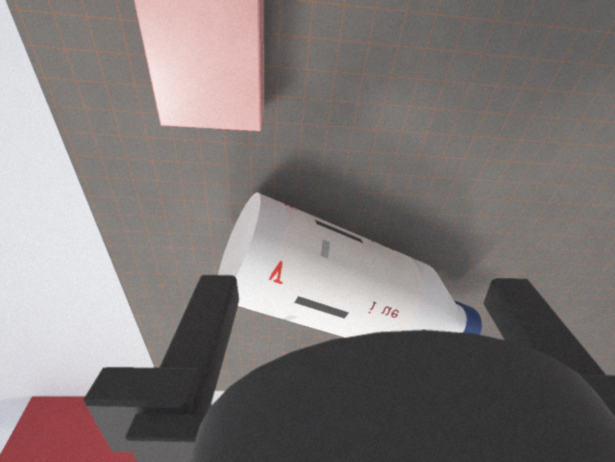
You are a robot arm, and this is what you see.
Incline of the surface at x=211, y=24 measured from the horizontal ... 0 deg
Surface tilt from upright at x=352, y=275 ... 37 deg
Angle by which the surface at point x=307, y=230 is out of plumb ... 8 deg
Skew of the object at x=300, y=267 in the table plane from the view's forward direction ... 58 deg
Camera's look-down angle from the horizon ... 49 deg
